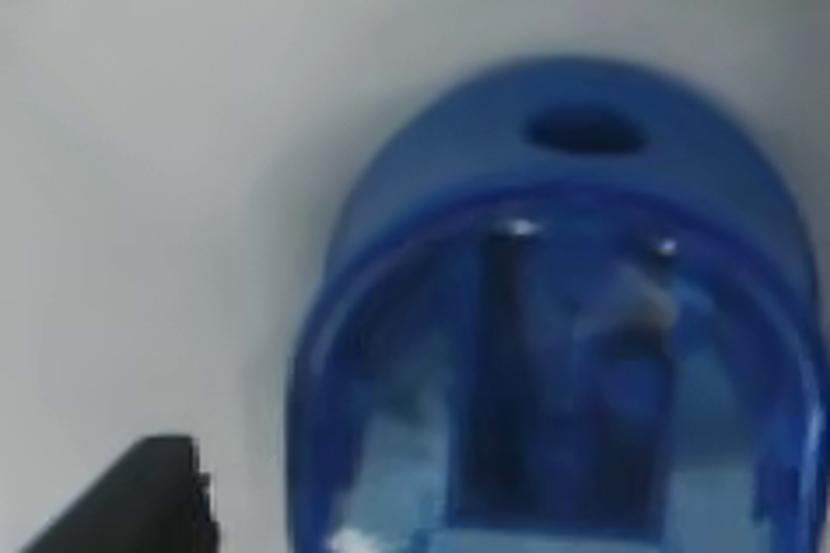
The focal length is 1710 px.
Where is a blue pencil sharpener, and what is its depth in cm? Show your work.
Position in the image: (562, 397)
Edge pixels: (295, 353), (828, 353)
Span in the image = 828 − 295 = 533 px
True span ≈ 3.4 cm
Depth = focal length × true span ÷ span in the image = 1710 × 3.4 ÷ 533 = 10.9 cm
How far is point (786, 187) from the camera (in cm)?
12.2
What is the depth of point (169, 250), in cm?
12.8
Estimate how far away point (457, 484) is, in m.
0.116
